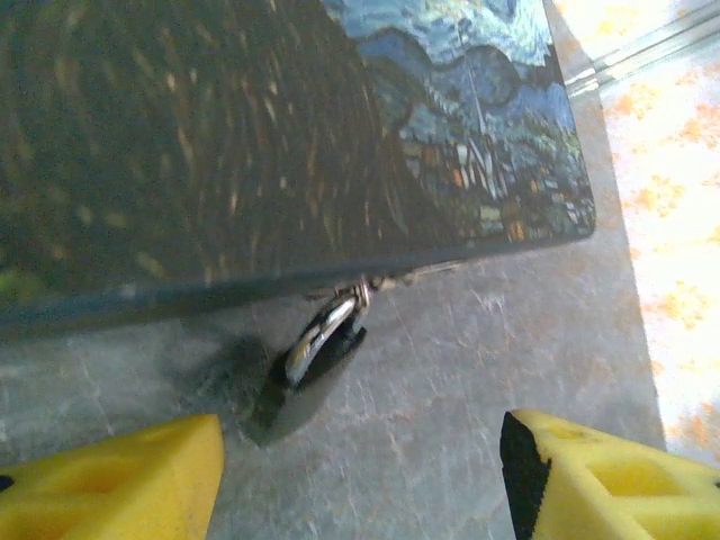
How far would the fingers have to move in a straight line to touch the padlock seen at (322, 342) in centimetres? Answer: The gap is 2.1 cm.
